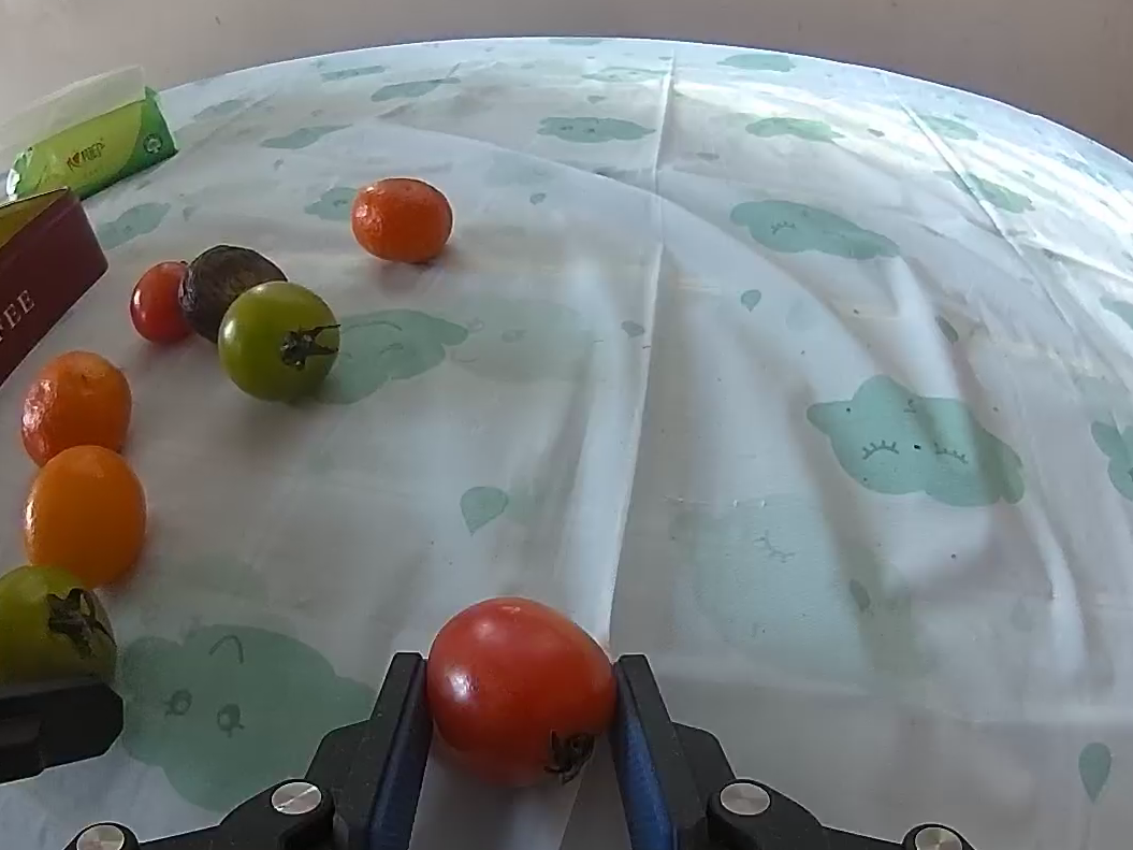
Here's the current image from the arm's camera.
- Relative to the small red tomato near (516, 682), does the green tomato near (277, 343) belong to the background or the foreground of the shot?
= the background
- Sorting detections by x descending, would the dark fruit near (223, 270) come after or before an object sitting exactly at the image centre?
= after
- In a camera coordinate system whose z axis points into the scene, would the small red tomato near (516, 682) sit at a lower z than the dark fruit near (223, 270)?
= yes
- Suppose the robot spins its wrist half a turn around the camera's viewing axis. Would the dark fruit near (223, 270) then appear left or right of the small red tomato near (516, 682)?
= right
- With pixel rows counted downward from the top edge, which has the larger row number, the small red tomato near (516, 682) or the dark fruit near (223, 270)?
= the small red tomato
- Splitting the picture with one vertical line so the small red tomato near (516, 682) and the green tomato near (277, 343) land on different sides, which side gets the small red tomato near (516, 682): left or right?
= right
